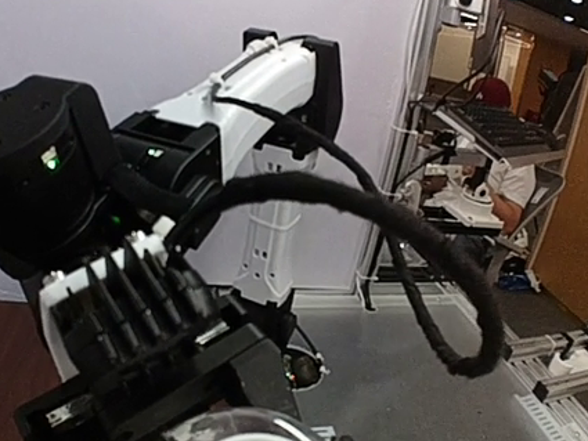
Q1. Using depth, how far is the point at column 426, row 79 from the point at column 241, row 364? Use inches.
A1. roughly 27.1 inches

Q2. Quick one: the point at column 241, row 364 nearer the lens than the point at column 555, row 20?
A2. yes

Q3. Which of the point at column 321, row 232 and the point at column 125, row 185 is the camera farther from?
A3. the point at column 321, row 232

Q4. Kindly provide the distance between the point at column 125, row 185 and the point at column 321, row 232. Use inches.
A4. roughly 25.1 inches

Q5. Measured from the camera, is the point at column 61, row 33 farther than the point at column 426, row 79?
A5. no

